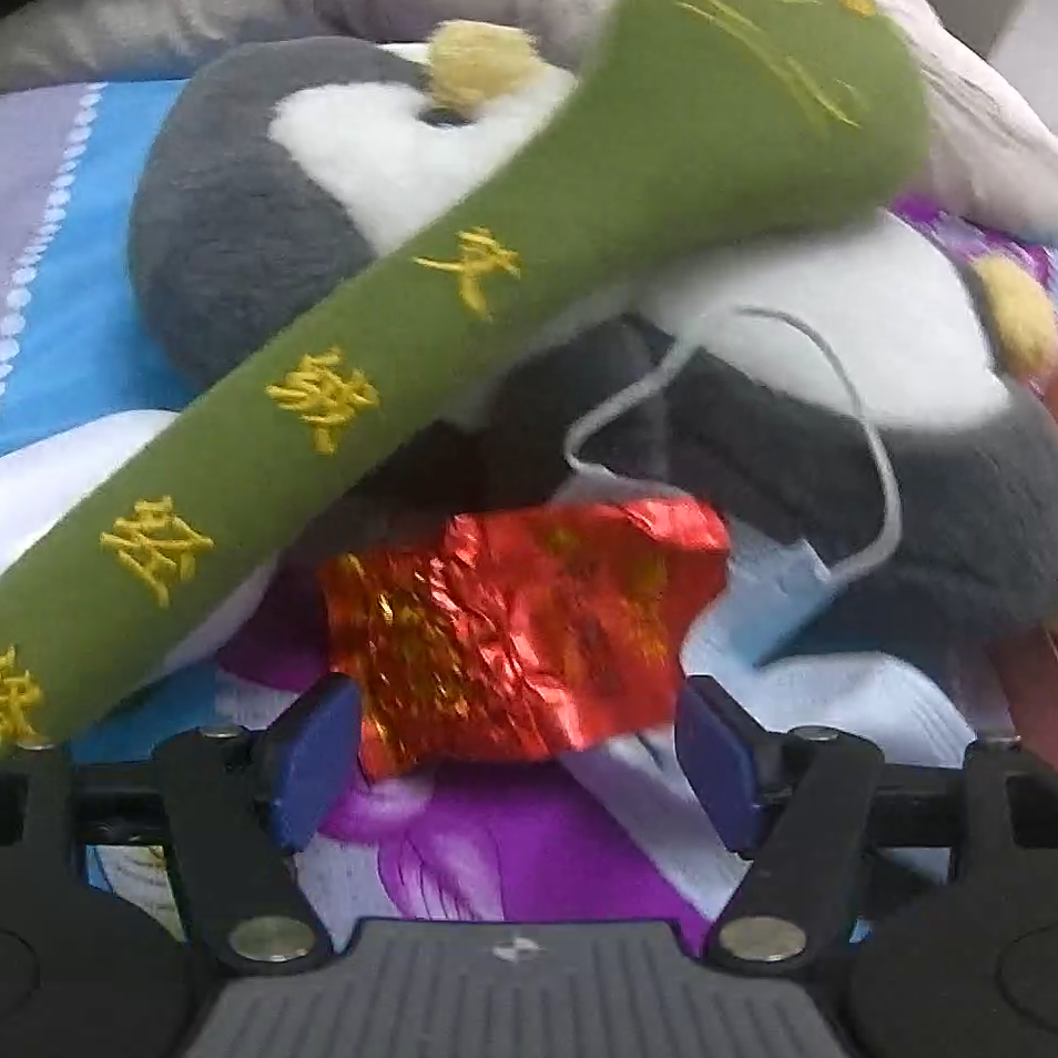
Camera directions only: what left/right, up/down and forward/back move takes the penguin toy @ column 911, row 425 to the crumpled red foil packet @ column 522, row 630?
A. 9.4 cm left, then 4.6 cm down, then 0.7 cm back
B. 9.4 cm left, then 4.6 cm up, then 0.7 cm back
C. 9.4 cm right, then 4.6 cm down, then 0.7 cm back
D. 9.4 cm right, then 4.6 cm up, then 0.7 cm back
A. 9.4 cm left, then 4.6 cm down, then 0.7 cm back
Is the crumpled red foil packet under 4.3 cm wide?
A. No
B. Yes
A. No
